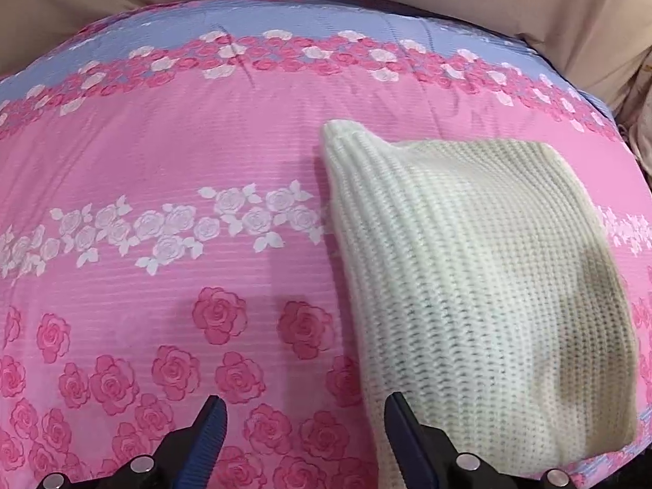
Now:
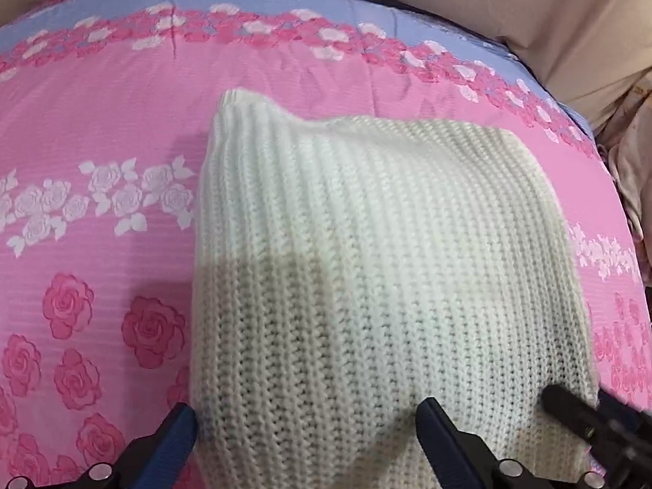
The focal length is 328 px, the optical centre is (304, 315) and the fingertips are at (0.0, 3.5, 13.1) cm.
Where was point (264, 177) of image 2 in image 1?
[398, 203]
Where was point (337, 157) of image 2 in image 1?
[441, 182]
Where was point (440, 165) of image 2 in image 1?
[503, 181]
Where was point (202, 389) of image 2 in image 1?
[371, 372]
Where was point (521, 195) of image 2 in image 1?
[563, 198]
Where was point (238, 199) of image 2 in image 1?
[382, 222]
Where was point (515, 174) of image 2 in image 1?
[557, 182]
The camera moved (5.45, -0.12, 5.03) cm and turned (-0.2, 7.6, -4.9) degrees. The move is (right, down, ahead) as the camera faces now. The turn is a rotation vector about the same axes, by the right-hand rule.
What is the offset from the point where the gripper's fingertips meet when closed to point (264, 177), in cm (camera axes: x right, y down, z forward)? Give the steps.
In image 1: (398, 203)
Lens distortion: too large to triangulate
Depth ≈ 12.5 cm
Right of the camera ≈ -1.6 cm
Down from the camera ≈ -5.7 cm
Offset = (right, down, depth) - fingertips = (-1.6, -5.7, 12.5) - (0.0, 3.5, 13.1) = (-1.6, -9.2, -0.6) cm
Between the fingers? no
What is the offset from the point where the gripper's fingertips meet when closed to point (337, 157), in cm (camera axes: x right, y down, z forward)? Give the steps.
In image 1: (441, 182)
Lens distortion: too large to triangulate
Depth ≈ 13.4 cm
Right of the camera ≈ 1.5 cm
Down from the camera ≈ -7.1 cm
Offset = (right, down, depth) - fingertips = (1.5, -7.1, 13.4) - (0.0, 3.5, 13.1) = (1.5, -10.6, 0.3) cm
Between the fingers? no
